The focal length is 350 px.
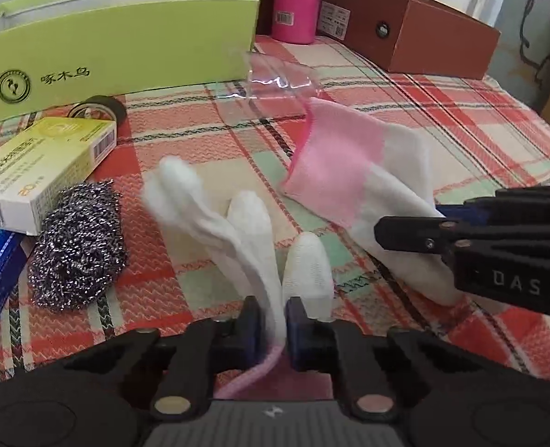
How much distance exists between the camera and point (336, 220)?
8.37 inches

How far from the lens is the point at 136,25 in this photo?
0.778 feet

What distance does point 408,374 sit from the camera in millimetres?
74

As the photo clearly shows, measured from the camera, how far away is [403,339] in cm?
8.7

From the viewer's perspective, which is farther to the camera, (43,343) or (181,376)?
(43,343)

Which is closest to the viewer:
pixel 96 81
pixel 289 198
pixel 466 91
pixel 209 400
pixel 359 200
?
pixel 209 400

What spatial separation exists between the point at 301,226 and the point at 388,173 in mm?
63

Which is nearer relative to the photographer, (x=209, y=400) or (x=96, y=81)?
(x=209, y=400)

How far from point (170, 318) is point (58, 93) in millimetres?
236

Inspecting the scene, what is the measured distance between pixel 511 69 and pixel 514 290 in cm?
111.3

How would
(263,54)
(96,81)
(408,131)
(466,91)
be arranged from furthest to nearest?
(466,91) → (263,54) → (96,81) → (408,131)

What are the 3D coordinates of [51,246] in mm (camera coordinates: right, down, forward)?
(-100, 11, 131)

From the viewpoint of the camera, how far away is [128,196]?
0.20 m

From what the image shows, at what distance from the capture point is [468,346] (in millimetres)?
167

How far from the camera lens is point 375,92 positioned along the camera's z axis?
0.37m

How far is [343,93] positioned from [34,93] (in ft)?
1.02

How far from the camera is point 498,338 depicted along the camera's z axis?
6.78 inches

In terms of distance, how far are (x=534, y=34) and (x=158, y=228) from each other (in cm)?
123.1

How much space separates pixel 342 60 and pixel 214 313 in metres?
0.38

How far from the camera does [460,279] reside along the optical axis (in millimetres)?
121

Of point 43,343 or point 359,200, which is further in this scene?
point 359,200

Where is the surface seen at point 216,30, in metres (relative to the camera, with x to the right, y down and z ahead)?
(-0.052, -0.175, 0.274)

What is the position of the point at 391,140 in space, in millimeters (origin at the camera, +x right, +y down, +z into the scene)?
(66, -47, 182)
